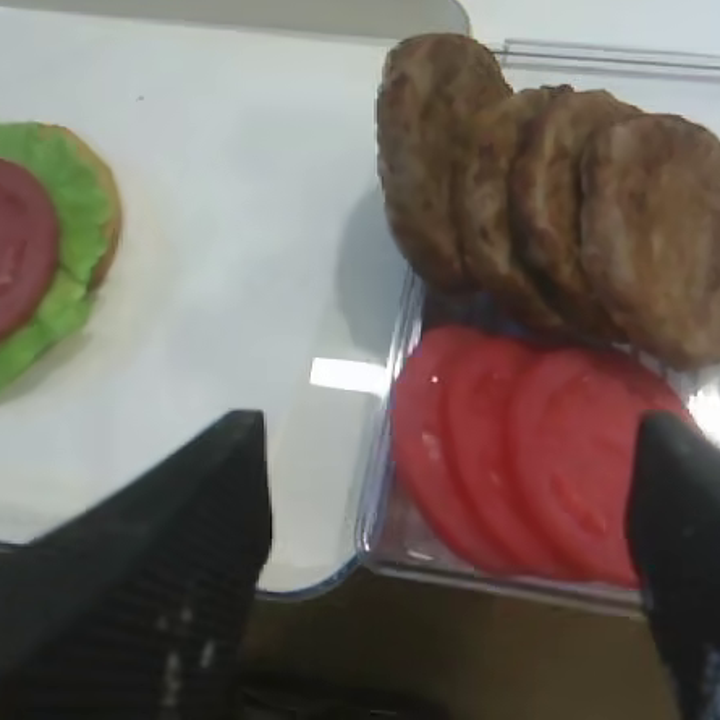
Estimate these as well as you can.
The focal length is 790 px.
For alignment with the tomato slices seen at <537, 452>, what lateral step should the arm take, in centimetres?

right by 2.7 centimetres

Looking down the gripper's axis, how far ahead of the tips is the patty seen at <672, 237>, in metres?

0.153 metres

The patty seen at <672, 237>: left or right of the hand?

right

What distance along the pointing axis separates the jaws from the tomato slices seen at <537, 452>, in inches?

4.1 inches

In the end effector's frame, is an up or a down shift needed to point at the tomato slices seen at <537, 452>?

down

